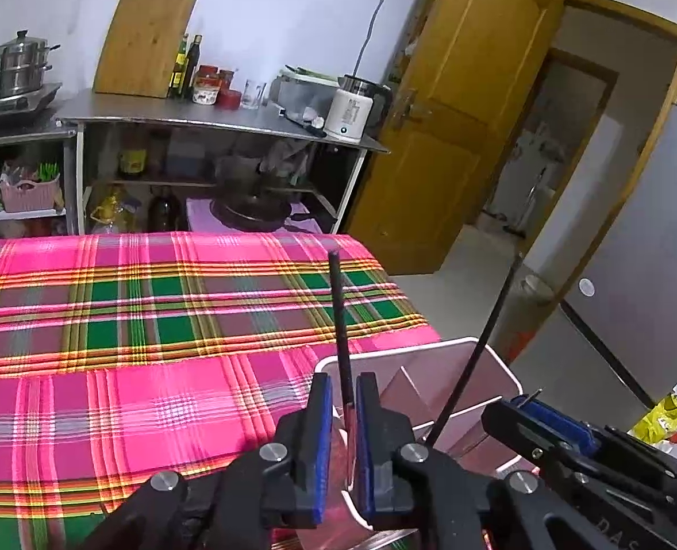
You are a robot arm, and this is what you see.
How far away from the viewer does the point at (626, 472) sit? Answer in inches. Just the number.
4.7

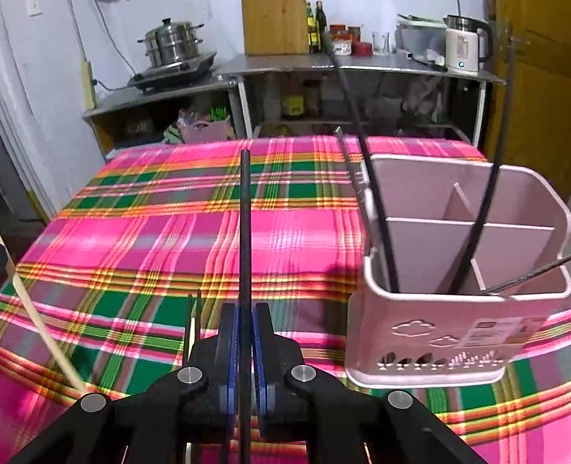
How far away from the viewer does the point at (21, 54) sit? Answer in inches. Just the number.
28.3

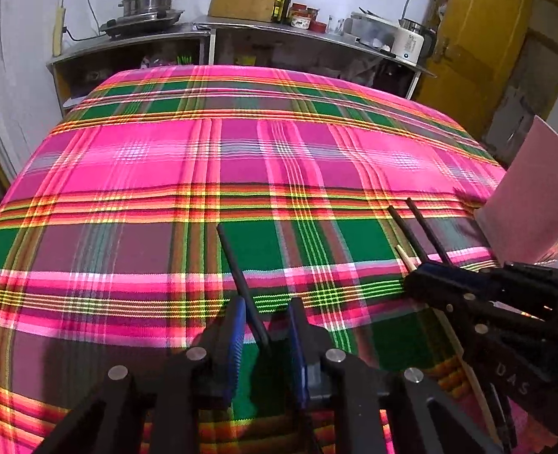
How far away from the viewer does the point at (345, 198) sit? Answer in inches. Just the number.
7.6

